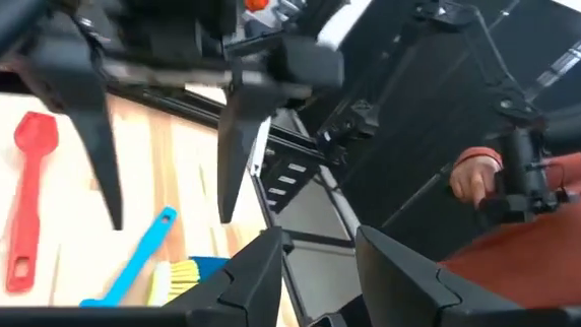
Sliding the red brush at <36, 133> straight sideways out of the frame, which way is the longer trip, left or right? right
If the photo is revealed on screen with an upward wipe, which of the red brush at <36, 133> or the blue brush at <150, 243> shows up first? the blue brush
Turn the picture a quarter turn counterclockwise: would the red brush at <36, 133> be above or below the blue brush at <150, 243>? below
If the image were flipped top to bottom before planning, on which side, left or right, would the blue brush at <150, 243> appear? left
